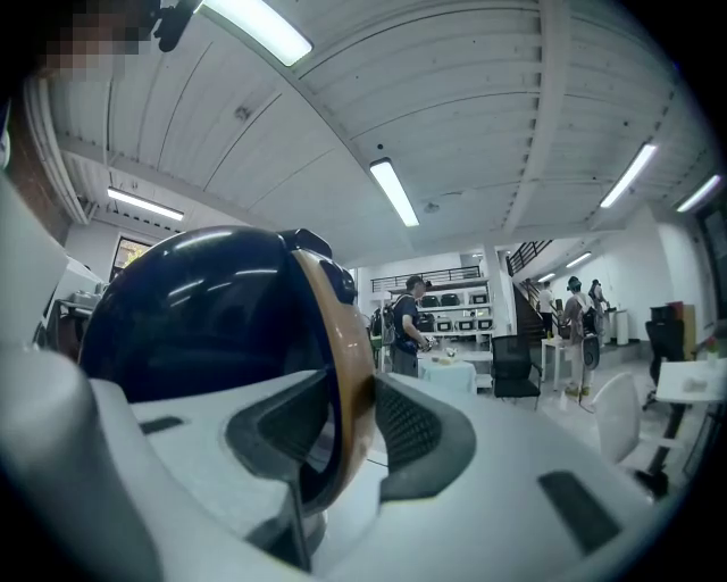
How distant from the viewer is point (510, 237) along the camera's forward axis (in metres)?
2.505

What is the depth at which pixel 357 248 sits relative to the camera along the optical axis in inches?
142.67

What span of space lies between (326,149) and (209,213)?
2.154 meters

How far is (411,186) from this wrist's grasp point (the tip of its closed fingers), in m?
2.400

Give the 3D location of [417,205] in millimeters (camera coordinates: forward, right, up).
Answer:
(2276, 896, 1245)

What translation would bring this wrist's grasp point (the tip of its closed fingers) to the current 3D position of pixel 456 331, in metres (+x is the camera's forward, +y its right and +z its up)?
(2.455, 1.661, -0.629)

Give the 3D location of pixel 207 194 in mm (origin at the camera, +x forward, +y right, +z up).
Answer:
(1728, -2051, 1315)

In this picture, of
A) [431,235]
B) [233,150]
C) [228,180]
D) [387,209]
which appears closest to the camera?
[233,150]

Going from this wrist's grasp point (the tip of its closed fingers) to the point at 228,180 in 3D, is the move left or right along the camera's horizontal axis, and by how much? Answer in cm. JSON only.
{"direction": "left", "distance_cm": 157.3}

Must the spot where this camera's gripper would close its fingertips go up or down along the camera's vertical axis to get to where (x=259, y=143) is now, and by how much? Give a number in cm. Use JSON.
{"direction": "up", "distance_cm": 150.0}

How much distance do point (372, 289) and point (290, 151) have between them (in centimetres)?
720.7

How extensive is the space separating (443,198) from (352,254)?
229.1 cm

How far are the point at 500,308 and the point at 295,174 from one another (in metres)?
3.668

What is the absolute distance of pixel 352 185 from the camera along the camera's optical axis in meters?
1.920

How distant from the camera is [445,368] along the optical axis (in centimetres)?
173.6

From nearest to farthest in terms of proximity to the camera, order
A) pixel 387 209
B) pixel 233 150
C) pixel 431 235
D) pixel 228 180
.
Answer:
pixel 233 150, pixel 228 180, pixel 387 209, pixel 431 235

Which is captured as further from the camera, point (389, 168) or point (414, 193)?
point (414, 193)

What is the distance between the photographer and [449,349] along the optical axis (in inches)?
78.74

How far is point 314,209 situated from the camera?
2370 mm

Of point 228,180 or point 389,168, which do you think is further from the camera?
point 228,180

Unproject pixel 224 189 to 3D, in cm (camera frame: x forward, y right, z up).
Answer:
(174.2, -174.8, 134.1)

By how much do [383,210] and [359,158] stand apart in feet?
3.392

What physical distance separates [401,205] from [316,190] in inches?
42.81

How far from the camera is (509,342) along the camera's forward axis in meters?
1.626

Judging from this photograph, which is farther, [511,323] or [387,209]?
[511,323]

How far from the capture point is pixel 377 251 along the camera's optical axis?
3827mm

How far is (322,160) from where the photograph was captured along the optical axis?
5.078ft
